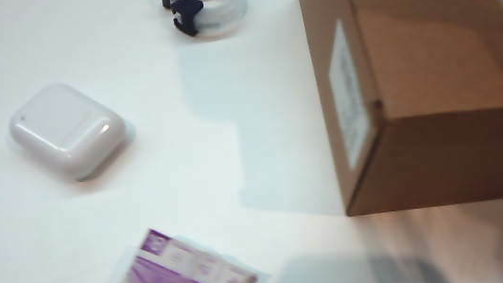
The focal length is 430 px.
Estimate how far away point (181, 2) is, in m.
0.28
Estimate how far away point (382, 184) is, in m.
0.20
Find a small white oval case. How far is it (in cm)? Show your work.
Pixel: (69, 132)
Endpoints: (31, 99), (105, 158)
Size in pixels = sqrt((105 - 31)^2 + (158 - 99)^2) = 95 px
Physical size ≈ 5.3 cm
Distance = focal length * physical size / size in pixels = 430 * 5.3 / 95 = 24.0 cm
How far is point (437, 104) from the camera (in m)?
0.15
